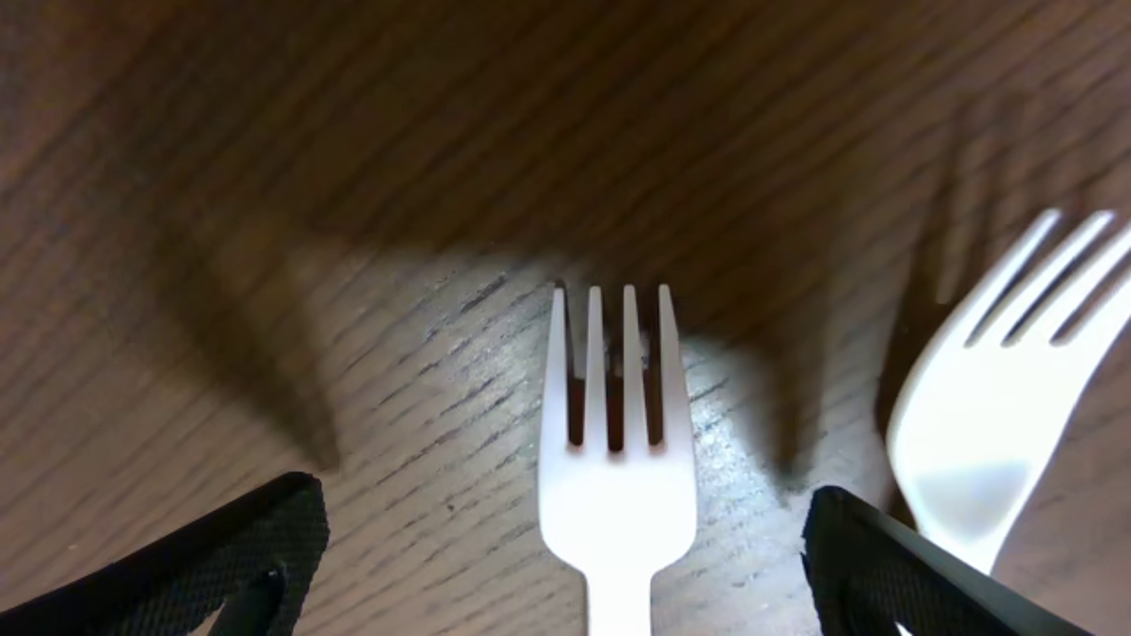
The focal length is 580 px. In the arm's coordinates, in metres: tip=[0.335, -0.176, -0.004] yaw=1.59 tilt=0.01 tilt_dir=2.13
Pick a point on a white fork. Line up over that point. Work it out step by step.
White fork: pixel (617, 504)
Going straight down, the gripper lands at: (559, 526)
Error right in the image ≈ 0.009 m
Error up in the image ≈ 0.007 m
Image right, in the arm's axes = (cos(yaw), sin(yaw)) = (cos(1.59), sin(1.59)) = (-0.019, 1.000)
Image up, in the arm's axes = (-sin(yaw), cos(yaw)) = (-1.000, -0.019)
Move = error right × image right + error up × image up = 0.009 × (-0.019, 1.000) + 0.007 × (-1.000, -0.019) = (-0.007, 0.009) m
Target = tip + move = (0.335, -0.176) + (-0.007, 0.009) = (0.328, -0.167) m
Distance to move = √((-0.007)² + 0.009²) = 0.011 m
Lined up to begin with (within 0.02 m)? 0.011 < 0.02, so yes
